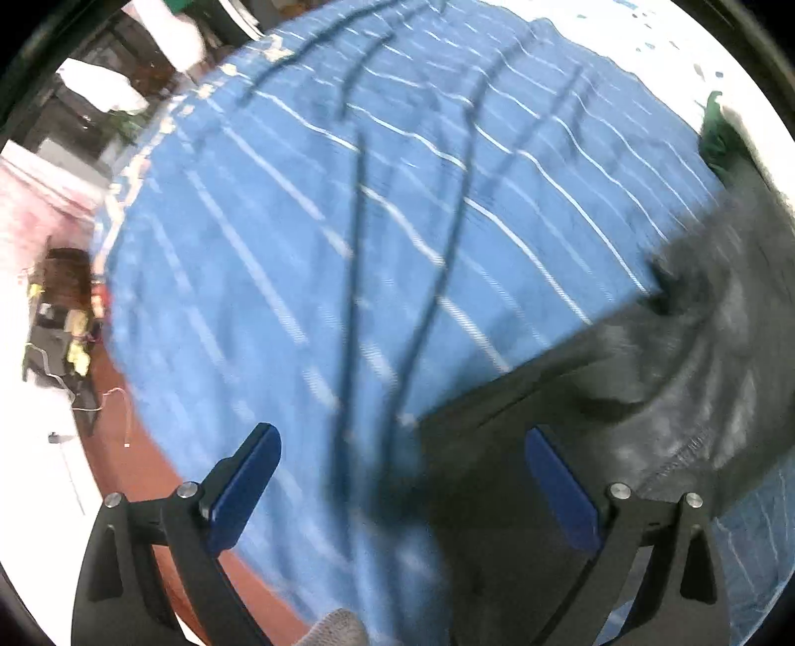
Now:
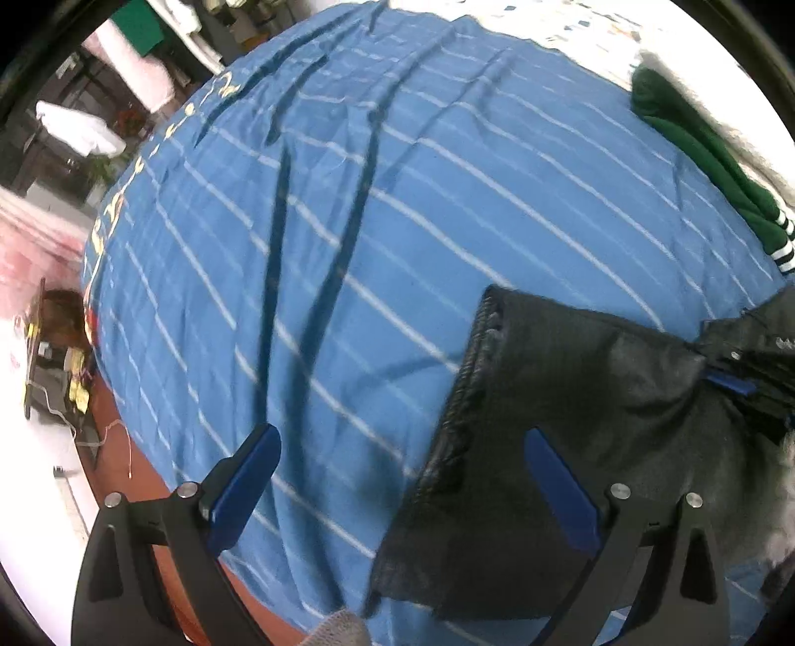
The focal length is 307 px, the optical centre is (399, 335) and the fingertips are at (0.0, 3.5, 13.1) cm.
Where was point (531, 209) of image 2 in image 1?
[618, 255]
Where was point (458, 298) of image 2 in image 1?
[553, 339]
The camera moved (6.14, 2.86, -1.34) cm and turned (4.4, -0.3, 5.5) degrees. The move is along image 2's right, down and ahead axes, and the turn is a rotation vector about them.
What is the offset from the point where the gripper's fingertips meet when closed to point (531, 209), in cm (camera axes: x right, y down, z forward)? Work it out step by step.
Same point in image 1: (618, 255)
Lens distortion: too large to triangulate
Estimated depth ≈ 18.8 cm
Right of the camera ≈ 9.3 cm
Down from the camera ≈ -8.8 cm
From the fingertips = (right, down, depth) - fingertips = (9.3, -8.8, 18.8) - (0.0, 3.5, 13.1) = (9.3, -12.3, 5.7) cm
Between the fingers? no
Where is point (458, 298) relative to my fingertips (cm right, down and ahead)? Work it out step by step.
Same point in image 1: (553, 339)
Lens distortion: too large to triangulate
Estimated depth ≈ 18.2 cm
Right of the camera = (x - centre x) * depth / focal length = (458 - 399) * 18.2 / 307 = 3.5 cm
Down from the camera = (y - centre y) * depth / focal length = (298 - 335) * 18.2 / 307 = -2.2 cm
From the fingertips = (right, down, depth) - fingertips = (3.5, -2.2, 18.2) - (0.0, 3.5, 13.1) = (3.5, -5.7, 5.1) cm
Between the fingers? no
